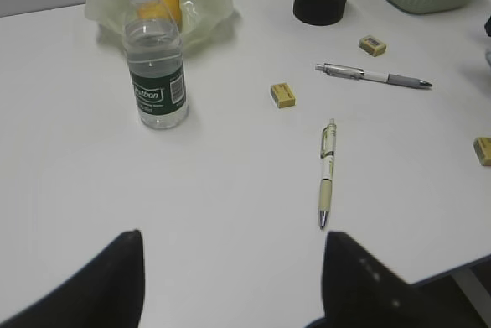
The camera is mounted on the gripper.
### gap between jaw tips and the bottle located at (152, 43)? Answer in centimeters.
Approximately 32.3 cm.

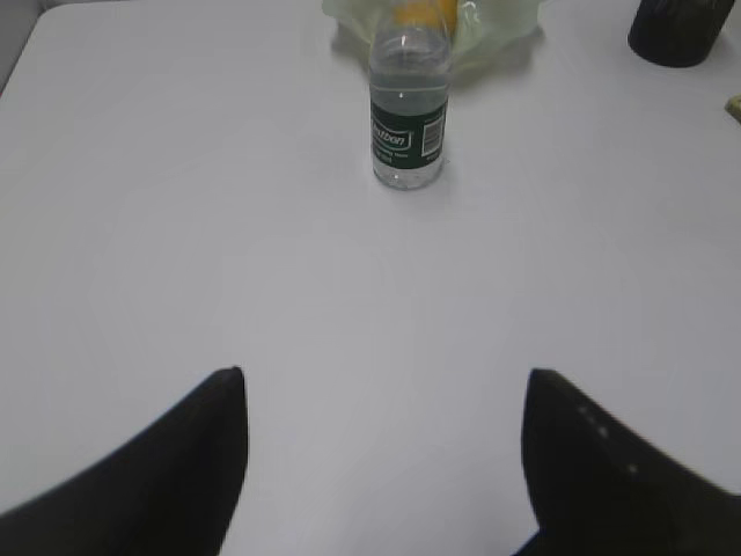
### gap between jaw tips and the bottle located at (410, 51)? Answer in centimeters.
Approximately 31.1 cm.

